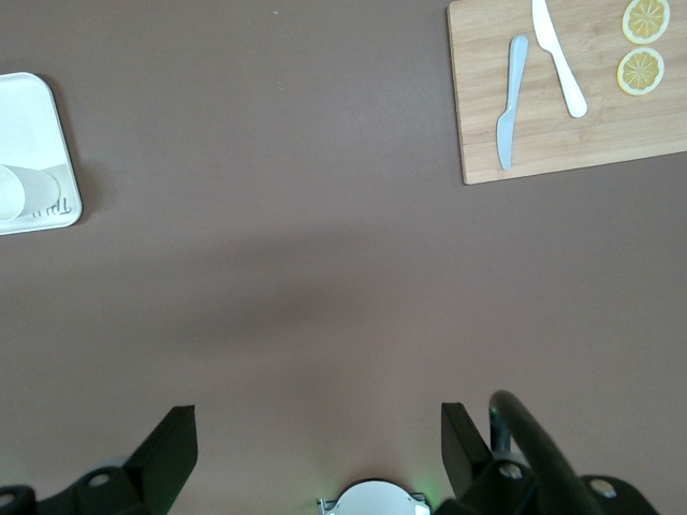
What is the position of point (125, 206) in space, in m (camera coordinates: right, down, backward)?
(-0.334, -0.080, -0.625)

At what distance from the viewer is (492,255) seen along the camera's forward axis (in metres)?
0.622

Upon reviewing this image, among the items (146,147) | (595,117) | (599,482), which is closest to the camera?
(599,482)

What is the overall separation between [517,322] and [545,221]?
16.0 cm

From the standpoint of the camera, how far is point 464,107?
1.867 ft

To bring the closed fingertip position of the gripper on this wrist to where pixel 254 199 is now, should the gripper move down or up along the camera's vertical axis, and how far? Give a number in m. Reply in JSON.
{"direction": "up", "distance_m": 0.149}

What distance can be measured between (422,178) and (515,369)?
340mm

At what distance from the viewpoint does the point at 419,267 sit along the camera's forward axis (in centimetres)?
63.0

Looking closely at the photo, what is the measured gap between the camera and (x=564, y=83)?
1.828ft

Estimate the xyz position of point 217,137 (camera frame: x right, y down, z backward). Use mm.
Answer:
(-186, -176, -599)

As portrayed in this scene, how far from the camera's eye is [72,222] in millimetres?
622

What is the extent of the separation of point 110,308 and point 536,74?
72.2cm

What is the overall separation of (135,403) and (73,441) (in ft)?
0.461

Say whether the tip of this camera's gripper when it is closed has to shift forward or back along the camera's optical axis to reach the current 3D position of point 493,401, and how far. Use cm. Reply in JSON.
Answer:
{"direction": "back", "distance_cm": 4.0}

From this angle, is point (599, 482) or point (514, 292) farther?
point (514, 292)

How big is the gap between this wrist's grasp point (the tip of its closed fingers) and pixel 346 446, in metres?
0.598

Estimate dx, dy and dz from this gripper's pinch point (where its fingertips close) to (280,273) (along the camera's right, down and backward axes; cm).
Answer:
(-8.9, -3.8, -47.6)

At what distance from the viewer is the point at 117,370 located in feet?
2.246

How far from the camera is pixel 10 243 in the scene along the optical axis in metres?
0.642

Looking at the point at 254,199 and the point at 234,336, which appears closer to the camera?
the point at 254,199

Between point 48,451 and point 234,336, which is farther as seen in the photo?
point 48,451

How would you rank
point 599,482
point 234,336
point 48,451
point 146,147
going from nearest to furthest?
point 599,482
point 146,147
point 234,336
point 48,451

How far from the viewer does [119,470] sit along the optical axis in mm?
109

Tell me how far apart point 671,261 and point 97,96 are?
34.51 inches

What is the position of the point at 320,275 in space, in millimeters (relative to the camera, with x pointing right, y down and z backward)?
(-39, 24, -638)

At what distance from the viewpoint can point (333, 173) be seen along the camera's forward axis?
0.605m

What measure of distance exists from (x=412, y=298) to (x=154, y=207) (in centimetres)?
41.6
